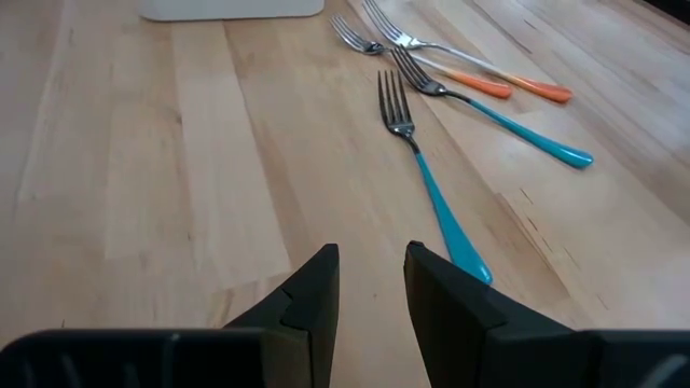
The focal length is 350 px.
1. Looking through the camera, which side of the blue-handled fork seen at (574, 156) does the teal-handled fork seen at (396, 118) not sit on, left or right? Return JSON.
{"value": "right"}
2. To carry something from the orange-handled fork seen at (370, 47) over to the blue-handled fork seen at (574, 156), which direction in the camera image does the arm travel, right or left? Return JSON.
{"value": "right"}
